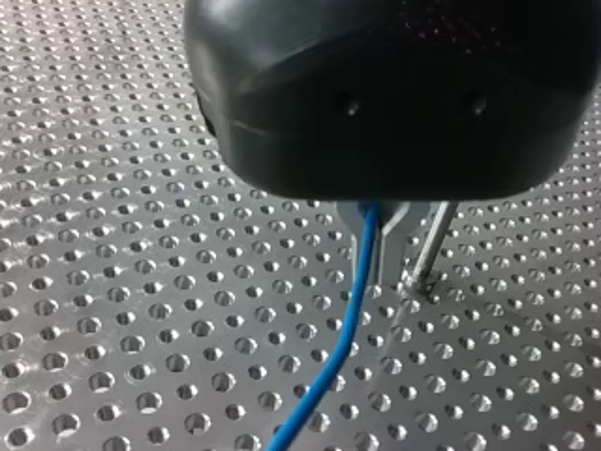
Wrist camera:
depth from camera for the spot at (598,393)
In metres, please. 0.251 m
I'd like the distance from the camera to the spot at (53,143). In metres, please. 0.328 m
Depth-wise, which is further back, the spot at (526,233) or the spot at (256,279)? the spot at (526,233)
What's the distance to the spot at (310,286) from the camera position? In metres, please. 0.278 m
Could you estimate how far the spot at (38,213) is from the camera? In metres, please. 0.283 m
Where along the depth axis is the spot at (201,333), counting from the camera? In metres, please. 0.249 m
